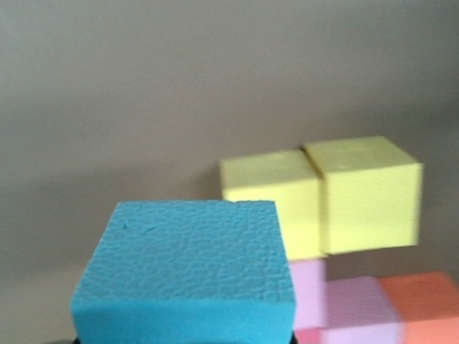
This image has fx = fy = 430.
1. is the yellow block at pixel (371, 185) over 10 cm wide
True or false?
False.
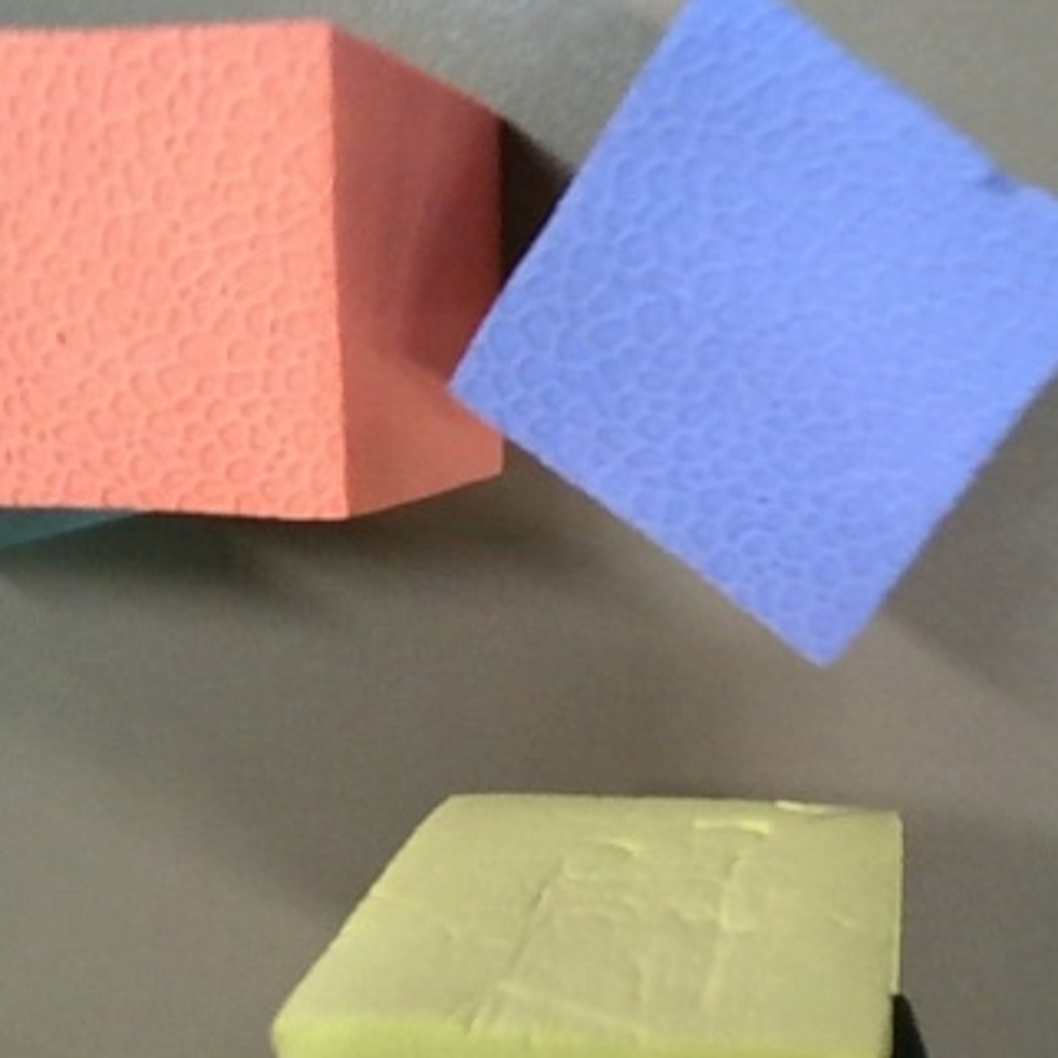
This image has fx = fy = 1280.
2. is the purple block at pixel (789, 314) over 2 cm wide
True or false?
True.
